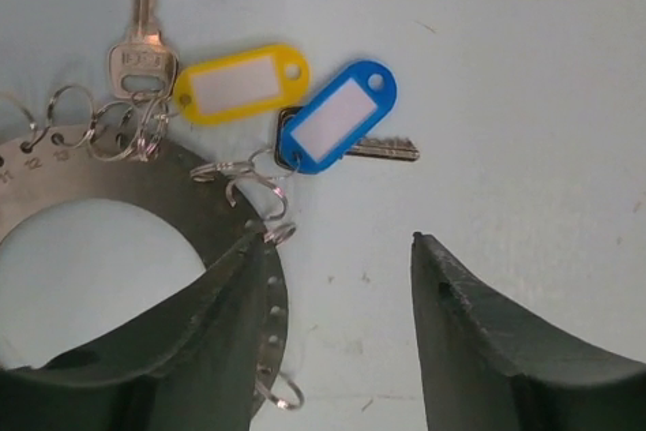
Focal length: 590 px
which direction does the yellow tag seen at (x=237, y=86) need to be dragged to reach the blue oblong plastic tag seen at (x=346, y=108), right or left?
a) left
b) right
b) right
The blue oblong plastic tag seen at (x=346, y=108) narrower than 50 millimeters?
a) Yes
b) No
a) Yes
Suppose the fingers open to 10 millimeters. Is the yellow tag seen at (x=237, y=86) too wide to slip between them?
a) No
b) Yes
b) Yes
